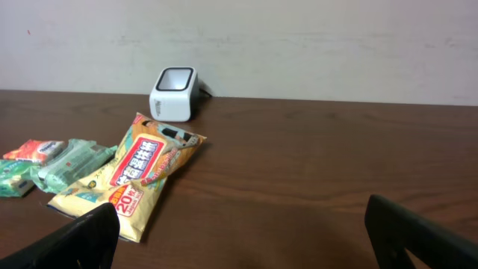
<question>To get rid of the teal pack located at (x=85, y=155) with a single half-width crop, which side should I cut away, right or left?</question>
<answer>Left.</answer>
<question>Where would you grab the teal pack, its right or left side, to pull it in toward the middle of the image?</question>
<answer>Right.</answer>
